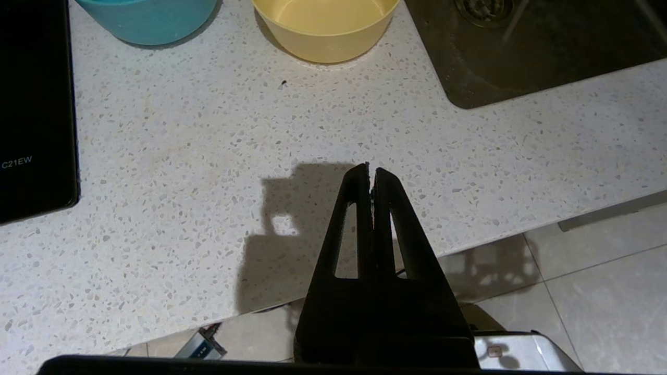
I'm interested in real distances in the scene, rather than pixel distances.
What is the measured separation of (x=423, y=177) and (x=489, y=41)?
5.46 inches

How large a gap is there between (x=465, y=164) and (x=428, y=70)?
8.7 cm

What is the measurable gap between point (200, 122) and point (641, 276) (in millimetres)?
1214

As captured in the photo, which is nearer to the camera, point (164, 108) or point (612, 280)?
point (164, 108)

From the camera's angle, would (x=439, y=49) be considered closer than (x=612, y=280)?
Yes

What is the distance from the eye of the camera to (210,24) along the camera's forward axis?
11.75 inches

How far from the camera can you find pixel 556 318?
35.27 inches

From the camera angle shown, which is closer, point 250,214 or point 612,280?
point 250,214

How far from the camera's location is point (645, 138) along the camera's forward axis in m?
0.26

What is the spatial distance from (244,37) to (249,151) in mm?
111

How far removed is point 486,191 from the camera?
246 millimetres

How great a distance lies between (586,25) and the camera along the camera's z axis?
29.2 centimetres

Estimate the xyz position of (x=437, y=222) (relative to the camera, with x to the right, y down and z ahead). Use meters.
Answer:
(0.073, 0.022, 0.239)

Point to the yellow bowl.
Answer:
(325, 25)

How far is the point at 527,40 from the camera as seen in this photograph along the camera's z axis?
0.29 meters

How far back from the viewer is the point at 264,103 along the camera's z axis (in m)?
0.27

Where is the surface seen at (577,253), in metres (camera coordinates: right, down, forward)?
(0.702, 0.180, 0.966)

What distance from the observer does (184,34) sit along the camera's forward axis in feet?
0.92
